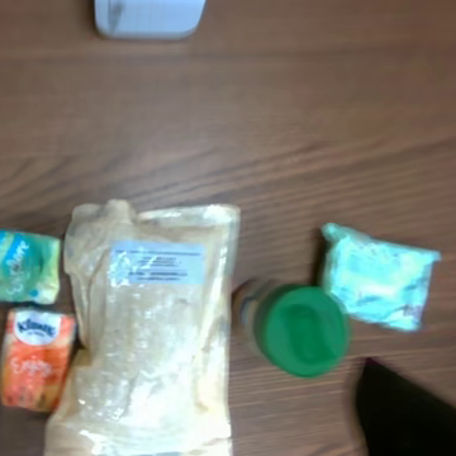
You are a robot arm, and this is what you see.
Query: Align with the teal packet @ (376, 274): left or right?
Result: right
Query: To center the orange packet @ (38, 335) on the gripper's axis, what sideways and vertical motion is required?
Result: 102 mm to the left / 144 mm down
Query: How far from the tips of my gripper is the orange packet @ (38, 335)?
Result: 254 mm
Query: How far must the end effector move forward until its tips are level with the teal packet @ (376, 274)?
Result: 244 mm
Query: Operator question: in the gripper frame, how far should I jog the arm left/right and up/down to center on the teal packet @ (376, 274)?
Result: 188 mm to the right / 127 mm down
